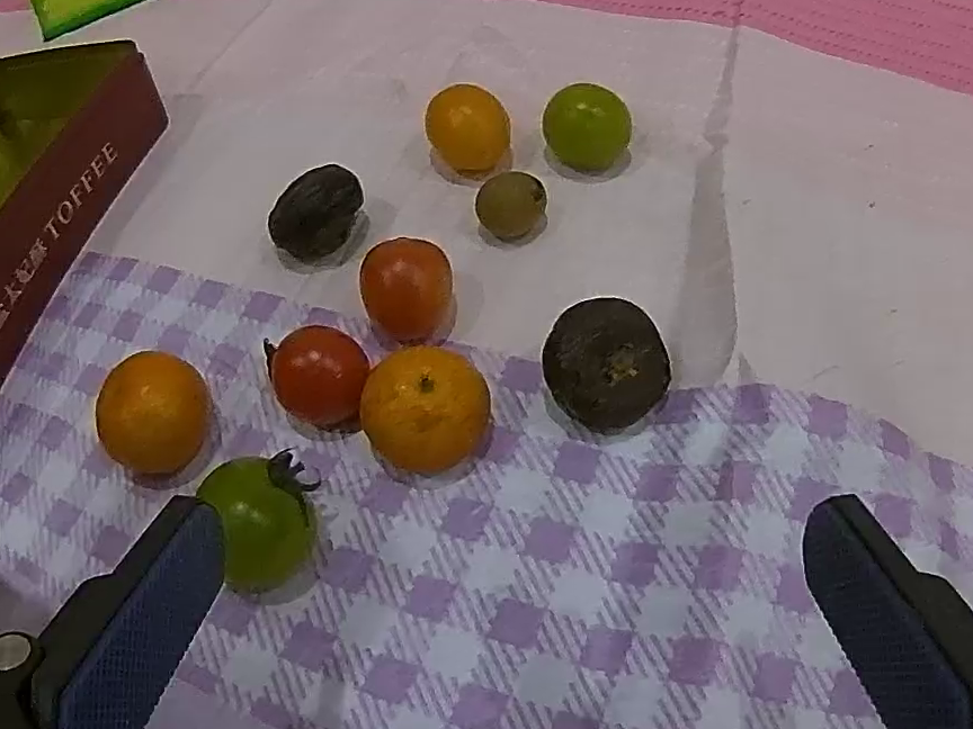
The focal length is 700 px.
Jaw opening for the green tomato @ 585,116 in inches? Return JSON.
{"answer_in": 1.5}
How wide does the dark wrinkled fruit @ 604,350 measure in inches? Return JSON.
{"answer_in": 1.5}
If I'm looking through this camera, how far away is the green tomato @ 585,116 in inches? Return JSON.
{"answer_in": 10.7}
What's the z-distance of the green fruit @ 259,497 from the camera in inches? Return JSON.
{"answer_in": 6.7}
